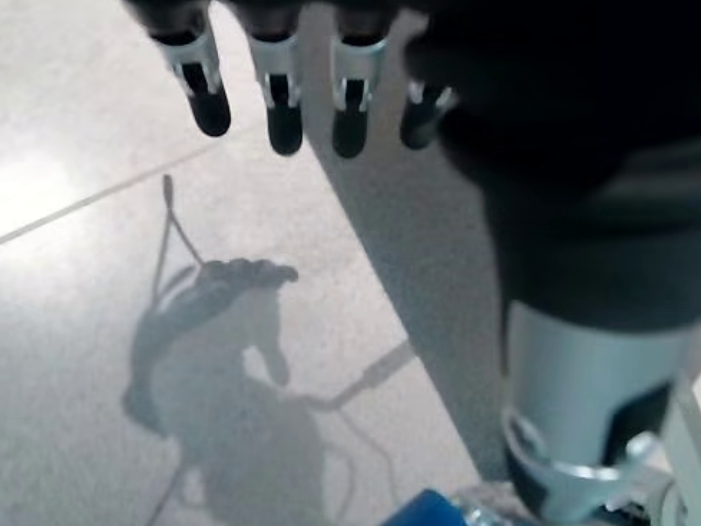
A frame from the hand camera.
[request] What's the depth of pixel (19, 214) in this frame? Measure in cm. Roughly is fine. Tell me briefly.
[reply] In camera coordinates, pixel (19, 214) has a depth of 39 cm.
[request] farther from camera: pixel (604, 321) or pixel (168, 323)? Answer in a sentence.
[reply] Comparing how far pixel (604, 321) and pixel (168, 323) are from the camera, the farther is pixel (168, 323).
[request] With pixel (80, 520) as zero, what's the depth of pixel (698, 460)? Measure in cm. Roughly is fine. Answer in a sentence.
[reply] The offset in depth of pixel (698, 460) relative to pixel (80, 520) is 8 cm.
